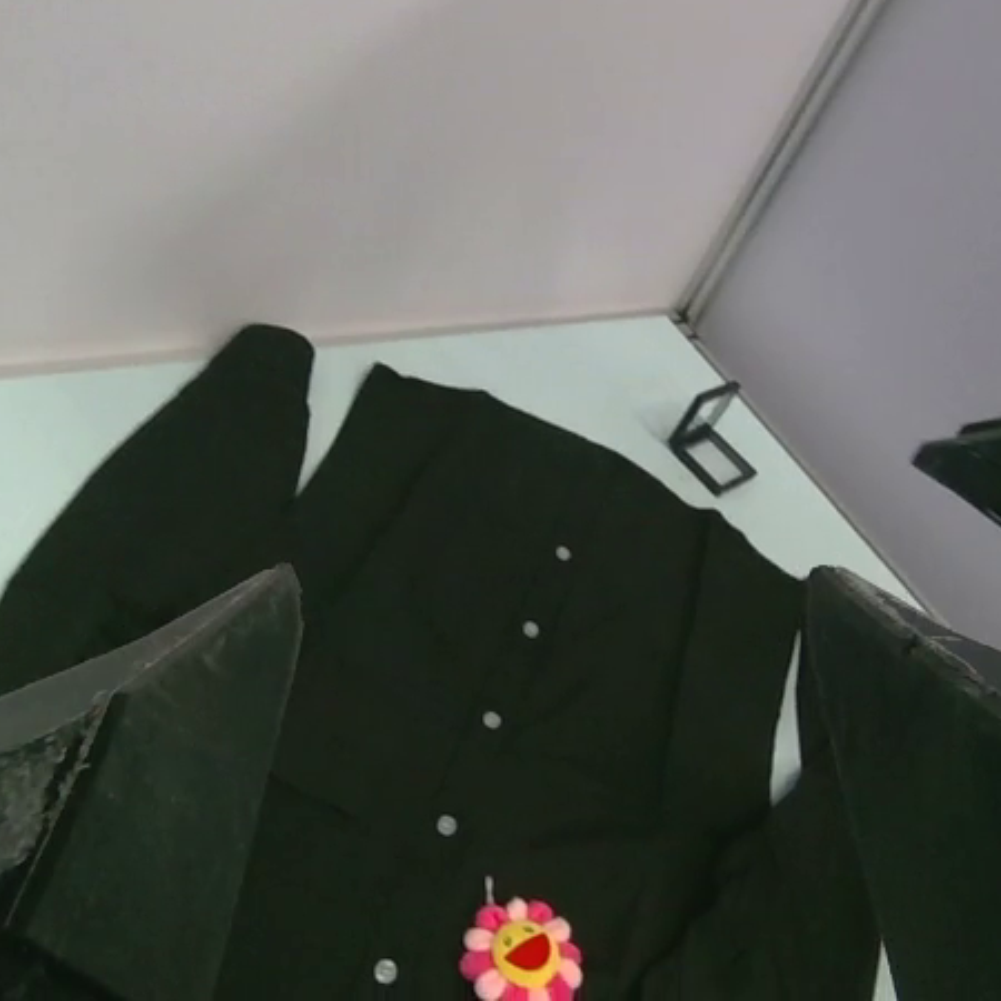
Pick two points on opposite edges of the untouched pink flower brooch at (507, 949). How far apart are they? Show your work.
Actual size ≈ 6.7 cm
Opposite edges: (466, 949), (577, 949)
Size in pixels = 577 - 466 = 111 px
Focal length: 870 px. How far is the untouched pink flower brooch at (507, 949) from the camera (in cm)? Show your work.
Distance = focal length · actual size / size in pixels = 870 · 6.7 / 111 = 52.5 cm
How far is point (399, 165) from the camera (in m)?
0.729
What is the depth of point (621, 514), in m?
0.798
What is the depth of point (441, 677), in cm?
61.2
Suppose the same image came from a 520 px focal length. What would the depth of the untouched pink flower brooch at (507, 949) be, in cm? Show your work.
Distance = focal length · actual size / size in pixels = 520 · 6.7 / 111 = 31.4 cm
